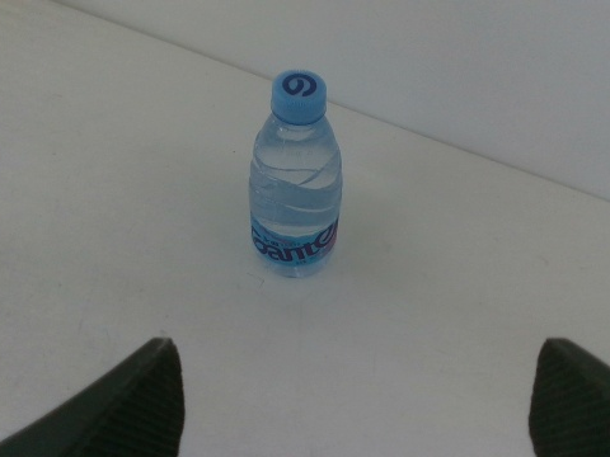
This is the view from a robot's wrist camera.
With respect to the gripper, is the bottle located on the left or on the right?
left
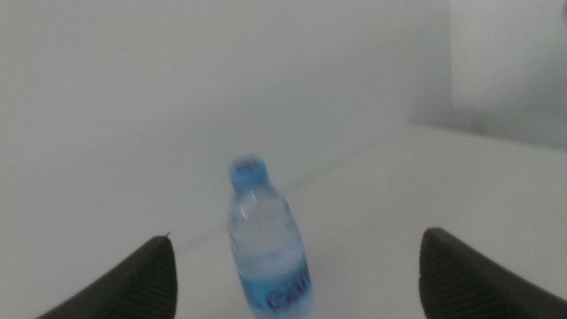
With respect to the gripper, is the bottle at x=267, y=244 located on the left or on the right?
left
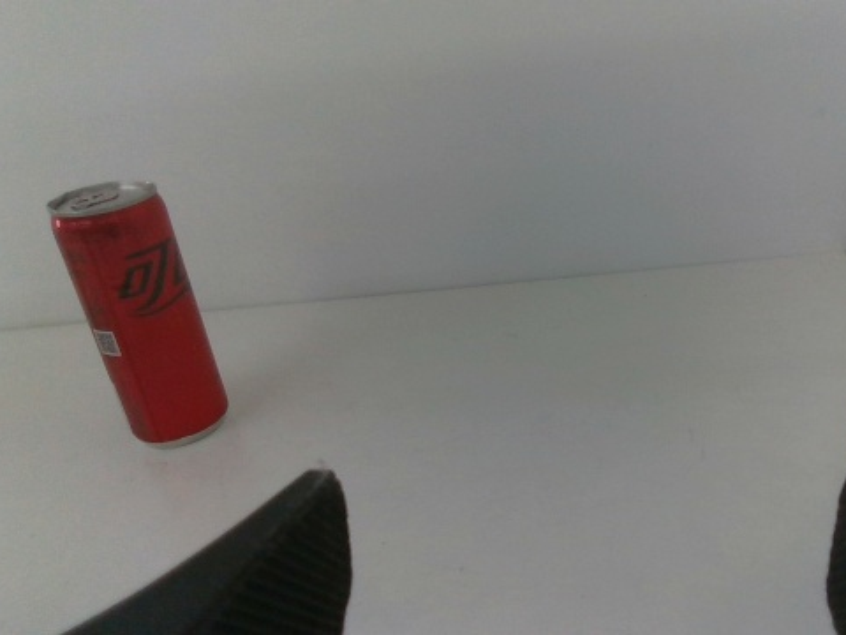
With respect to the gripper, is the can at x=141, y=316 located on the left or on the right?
left
